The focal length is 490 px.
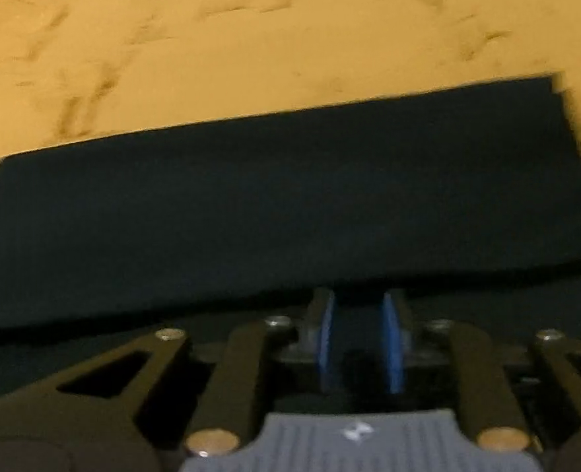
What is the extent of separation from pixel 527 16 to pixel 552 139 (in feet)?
0.568

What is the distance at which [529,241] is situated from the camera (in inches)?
7.80

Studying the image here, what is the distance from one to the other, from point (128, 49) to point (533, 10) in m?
0.411

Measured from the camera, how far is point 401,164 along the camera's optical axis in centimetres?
24.9

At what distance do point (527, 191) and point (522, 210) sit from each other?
12 millimetres

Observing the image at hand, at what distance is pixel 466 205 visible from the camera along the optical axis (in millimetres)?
220

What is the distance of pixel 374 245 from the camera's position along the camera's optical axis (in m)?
0.221

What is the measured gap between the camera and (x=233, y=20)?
1.471ft

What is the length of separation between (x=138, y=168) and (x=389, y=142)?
6.60 inches

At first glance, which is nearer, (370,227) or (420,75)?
(370,227)

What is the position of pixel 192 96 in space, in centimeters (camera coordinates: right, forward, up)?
(-7.9, 37.8, 10.8)

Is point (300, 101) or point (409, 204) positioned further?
point (300, 101)

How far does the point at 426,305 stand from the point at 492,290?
0.092 feet

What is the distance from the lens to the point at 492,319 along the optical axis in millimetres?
182

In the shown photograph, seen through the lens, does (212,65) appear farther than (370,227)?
Yes

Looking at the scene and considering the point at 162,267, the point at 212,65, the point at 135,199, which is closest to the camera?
the point at 162,267

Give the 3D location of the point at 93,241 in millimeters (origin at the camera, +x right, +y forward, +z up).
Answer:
(-122, 291, -6)

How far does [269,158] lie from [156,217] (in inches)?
2.95

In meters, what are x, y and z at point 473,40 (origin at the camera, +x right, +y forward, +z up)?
(0.130, 0.321, 0.140)

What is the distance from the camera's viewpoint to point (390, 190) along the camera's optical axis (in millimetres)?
241

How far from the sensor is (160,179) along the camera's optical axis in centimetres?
30.6

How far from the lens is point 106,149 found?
34.2cm

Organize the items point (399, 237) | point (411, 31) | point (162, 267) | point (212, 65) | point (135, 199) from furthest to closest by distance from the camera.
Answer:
point (212, 65), point (411, 31), point (135, 199), point (162, 267), point (399, 237)
